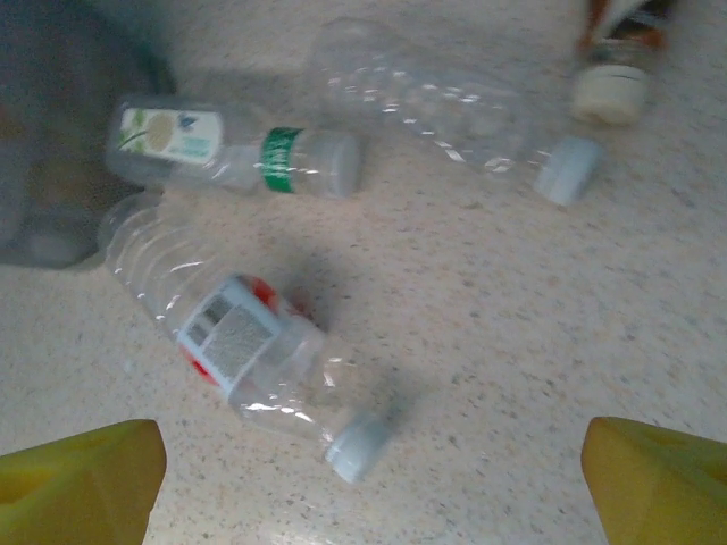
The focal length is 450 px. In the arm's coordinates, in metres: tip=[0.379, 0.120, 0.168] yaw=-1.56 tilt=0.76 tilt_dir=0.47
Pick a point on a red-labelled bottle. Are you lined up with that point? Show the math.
Red-labelled bottle: pixel (244, 341)
Spot straight below the gripper: (486, 396)
Error right in the image ≈ -0.109 m
Error up in the image ≈ 0.029 m
Image right, in the arm's axes = (cos(yaw), sin(yaw)) = (cos(-1.56), sin(-1.56)) = (0.011, -1.000)
Image up, in the arm's axes = (-sin(yaw), cos(yaw)) = (1.000, 0.011)
Move = error right × image right + error up × image up = -0.109 × (0.011, -1.000) + 0.029 × (1.000, 0.011) = (0.028, 0.109) m
Target = tip + move = (0.379, 0.120) + (0.028, 0.109) = (0.407, 0.229) m
Distance to move = √(0.028² + 0.109²) = 0.113 m
Lined up (within 0.02 m)? 0.113 ≥ 0.02, so no
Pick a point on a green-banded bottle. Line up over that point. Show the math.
Green-banded bottle: pixel (227, 154)
Spot straight below the gripper: (486, 396)
Error right in the image ≈ -0.131 m
Error up in the image ≈ 0.139 m
Image right, in the arm's axes = (cos(yaw), sin(yaw)) = (cos(-1.56), sin(-1.56)) = (0.011, -1.000)
Image up, in the arm's axes = (-sin(yaw), cos(yaw)) = (1.000, 0.011)
Move = error right × image right + error up × image up = -0.131 × (0.011, -1.000) + 0.139 × (1.000, 0.011) = (0.138, 0.133) m
Target = tip + move = (0.379, 0.120) + (0.138, 0.133) = (0.517, 0.253) m
Distance to move = √(0.138² + 0.133²) = 0.192 m
Already lined up (within 0.02 m)? 0.192 ≥ 0.02, so no
